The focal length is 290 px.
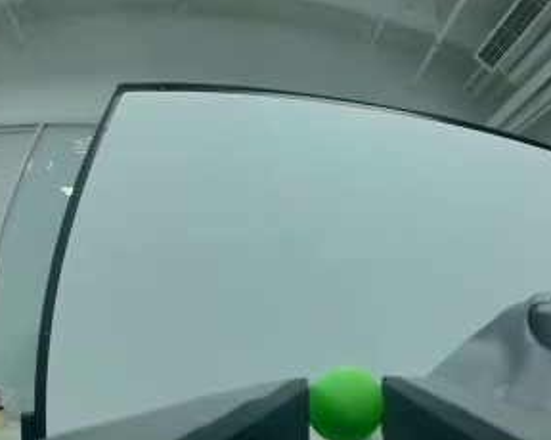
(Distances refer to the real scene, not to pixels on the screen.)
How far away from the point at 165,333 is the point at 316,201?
0.916 feet

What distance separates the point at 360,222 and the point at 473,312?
22.9 centimetres

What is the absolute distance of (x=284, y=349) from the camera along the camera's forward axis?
344 mm

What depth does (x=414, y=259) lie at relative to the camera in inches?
15.66

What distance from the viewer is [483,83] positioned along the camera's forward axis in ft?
6.049

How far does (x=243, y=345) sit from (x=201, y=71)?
1.985 meters

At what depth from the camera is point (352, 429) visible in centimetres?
8.8

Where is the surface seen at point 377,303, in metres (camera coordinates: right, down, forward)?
(0.138, 0.116, 0.369)

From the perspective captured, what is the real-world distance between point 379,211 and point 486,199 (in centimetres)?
23.1

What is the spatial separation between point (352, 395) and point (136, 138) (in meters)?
0.516

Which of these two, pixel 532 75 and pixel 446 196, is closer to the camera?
pixel 446 196

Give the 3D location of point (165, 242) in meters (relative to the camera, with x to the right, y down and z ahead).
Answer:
(-0.155, 0.029, 0.409)

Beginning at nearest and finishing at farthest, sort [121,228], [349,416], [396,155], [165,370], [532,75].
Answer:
[349,416]
[165,370]
[121,228]
[396,155]
[532,75]

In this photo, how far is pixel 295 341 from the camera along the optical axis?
1.142 ft

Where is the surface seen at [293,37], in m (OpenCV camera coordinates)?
(0.088, -1.422, 2.083)

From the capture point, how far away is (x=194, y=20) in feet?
6.922

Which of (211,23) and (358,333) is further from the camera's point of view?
(211,23)

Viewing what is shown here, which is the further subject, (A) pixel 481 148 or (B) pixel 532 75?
(B) pixel 532 75

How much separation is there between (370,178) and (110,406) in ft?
1.633

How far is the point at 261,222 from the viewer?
16.61 inches

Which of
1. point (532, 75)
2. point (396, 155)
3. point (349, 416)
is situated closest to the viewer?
point (349, 416)

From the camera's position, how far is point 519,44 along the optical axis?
1261mm

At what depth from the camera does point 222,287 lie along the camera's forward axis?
0.382m
